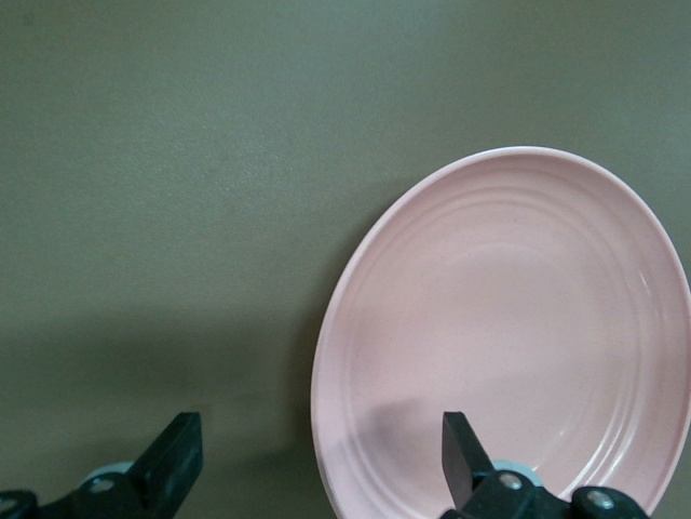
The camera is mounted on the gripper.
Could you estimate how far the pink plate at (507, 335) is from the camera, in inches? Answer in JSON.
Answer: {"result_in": 7.9}
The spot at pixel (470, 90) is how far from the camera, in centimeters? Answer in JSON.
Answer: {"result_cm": 19.4}
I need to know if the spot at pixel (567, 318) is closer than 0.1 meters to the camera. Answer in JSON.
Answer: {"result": false}
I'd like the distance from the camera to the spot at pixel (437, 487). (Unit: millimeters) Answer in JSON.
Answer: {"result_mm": 188}
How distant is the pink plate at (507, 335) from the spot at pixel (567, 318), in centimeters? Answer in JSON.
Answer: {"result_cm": 3.6}
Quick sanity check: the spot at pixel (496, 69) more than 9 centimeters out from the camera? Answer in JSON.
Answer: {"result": true}
